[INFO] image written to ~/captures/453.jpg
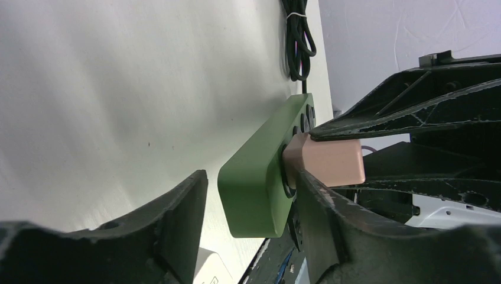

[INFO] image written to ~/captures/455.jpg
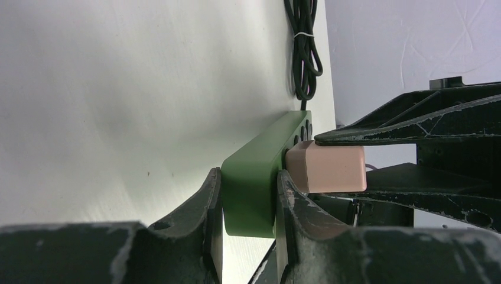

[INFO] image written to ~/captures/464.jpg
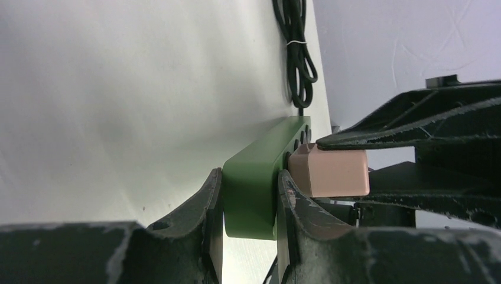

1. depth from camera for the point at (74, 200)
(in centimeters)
The range from the camera to the point at (74, 200) is 13 centimetres.
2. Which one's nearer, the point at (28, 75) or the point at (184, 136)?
Between the point at (28, 75) and the point at (184, 136), the one closer to the camera is the point at (28, 75).
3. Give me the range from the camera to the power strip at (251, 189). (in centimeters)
Measured from the camera, the power strip at (251, 189) is 13 centimetres away.
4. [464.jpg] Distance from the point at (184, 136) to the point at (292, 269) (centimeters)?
In the real scene, the point at (292, 269) and the point at (184, 136) are separated by 14 centimetres, point to point.
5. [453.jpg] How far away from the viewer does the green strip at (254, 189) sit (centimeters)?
The green strip at (254, 189) sits 13 centimetres from the camera.
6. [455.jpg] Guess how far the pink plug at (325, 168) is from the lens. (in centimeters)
The estimated depth of the pink plug at (325, 168) from the camera is 15 centimetres.
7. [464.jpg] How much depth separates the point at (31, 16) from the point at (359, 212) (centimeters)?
The distance from the camera to the point at (359, 212) exceeds that to the point at (31, 16) by 27 centimetres.
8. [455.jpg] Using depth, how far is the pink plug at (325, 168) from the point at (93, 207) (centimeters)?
The vector from the pink plug at (325, 168) to the point at (93, 207) has a length of 13 centimetres.
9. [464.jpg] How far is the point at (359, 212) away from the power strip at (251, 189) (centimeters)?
The distance separating the point at (359, 212) and the power strip at (251, 189) is roughly 31 centimetres.
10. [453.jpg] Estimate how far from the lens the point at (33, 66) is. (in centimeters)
The point at (33, 66) appears at a camera distance of 12 centimetres.
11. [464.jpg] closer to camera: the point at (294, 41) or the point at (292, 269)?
Comparing the point at (294, 41) with the point at (292, 269), the nearer to the camera is the point at (292, 269).
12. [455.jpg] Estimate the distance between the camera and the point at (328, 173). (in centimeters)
Measured from the camera, the point at (328, 173) is 15 centimetres away.
